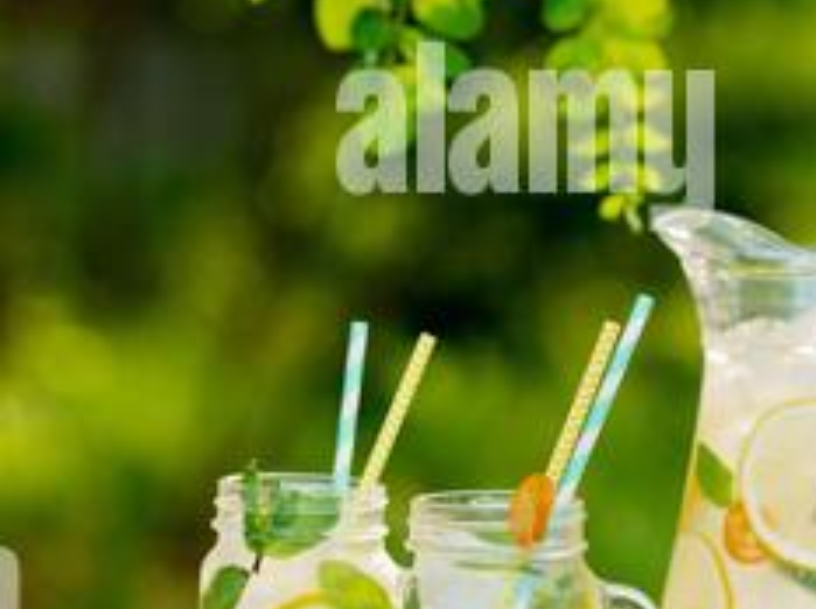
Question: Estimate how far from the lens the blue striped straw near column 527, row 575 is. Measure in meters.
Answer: 1.51

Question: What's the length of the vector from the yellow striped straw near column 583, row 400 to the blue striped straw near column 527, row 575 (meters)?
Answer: 0.08

